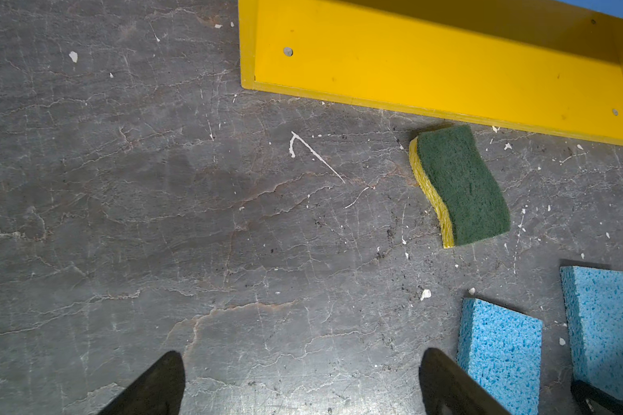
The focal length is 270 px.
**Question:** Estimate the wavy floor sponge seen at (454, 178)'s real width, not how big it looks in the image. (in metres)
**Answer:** 0.067 m

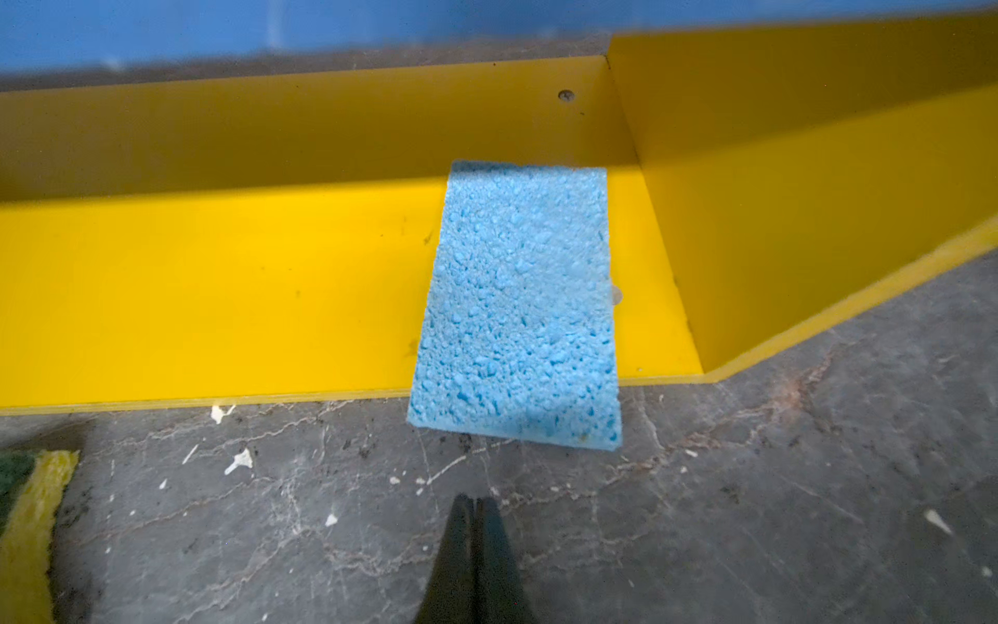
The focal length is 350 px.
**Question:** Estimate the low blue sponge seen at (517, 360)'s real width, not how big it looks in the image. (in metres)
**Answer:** 0.074 m

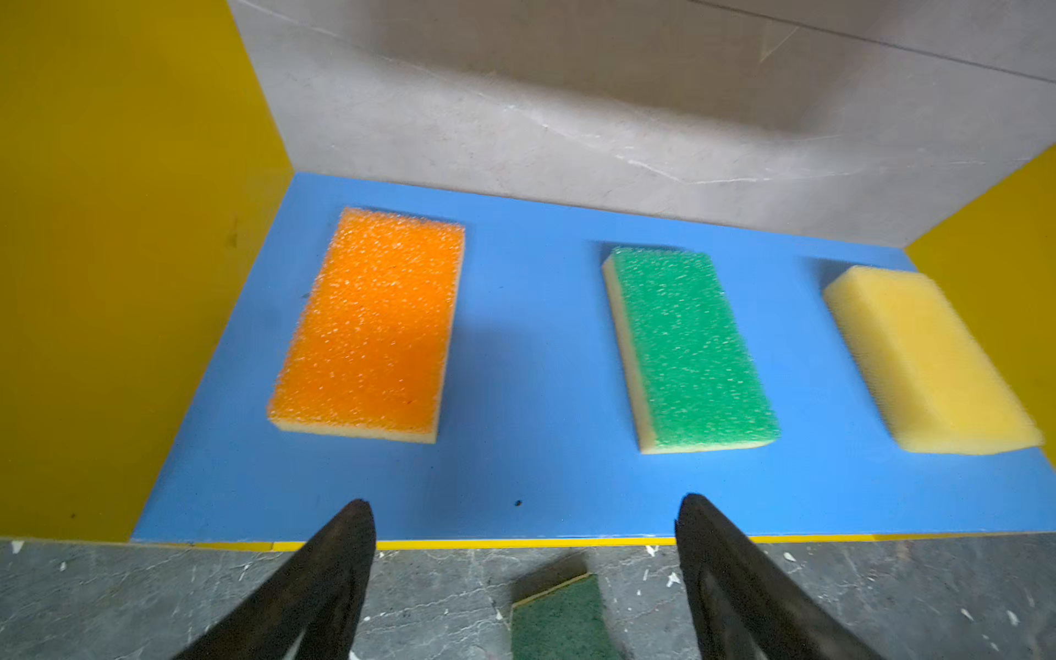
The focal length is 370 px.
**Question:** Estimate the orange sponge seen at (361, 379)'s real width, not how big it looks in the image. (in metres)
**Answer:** 0.070 m

